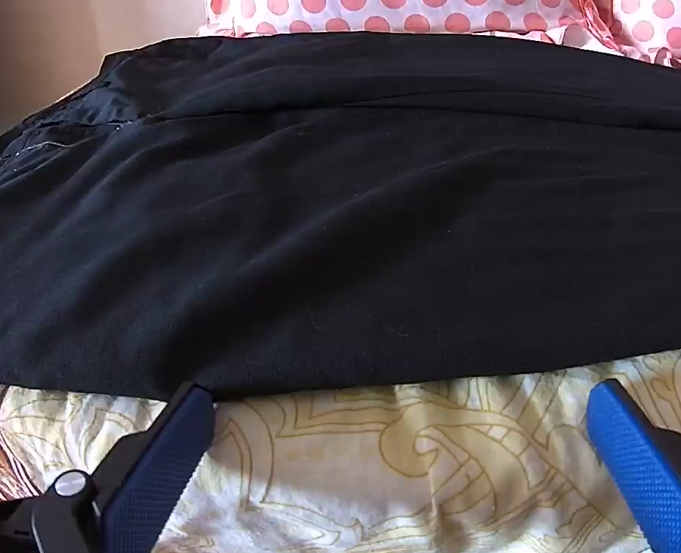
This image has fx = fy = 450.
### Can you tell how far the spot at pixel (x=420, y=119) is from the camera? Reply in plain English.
It's roughly 25.3 centimeters from the lens.

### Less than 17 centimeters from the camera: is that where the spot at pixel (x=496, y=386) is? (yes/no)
yes

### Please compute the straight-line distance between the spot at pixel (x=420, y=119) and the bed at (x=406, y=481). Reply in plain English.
I'd say 21.1 centimeters.

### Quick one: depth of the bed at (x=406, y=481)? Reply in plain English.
Roughly 10.2 centimeters.

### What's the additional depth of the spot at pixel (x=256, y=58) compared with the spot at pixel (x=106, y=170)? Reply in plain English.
Around 12.7 centimeters deeper.

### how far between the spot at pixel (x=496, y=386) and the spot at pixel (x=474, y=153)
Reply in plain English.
Best guess: 14.0 centimeters.

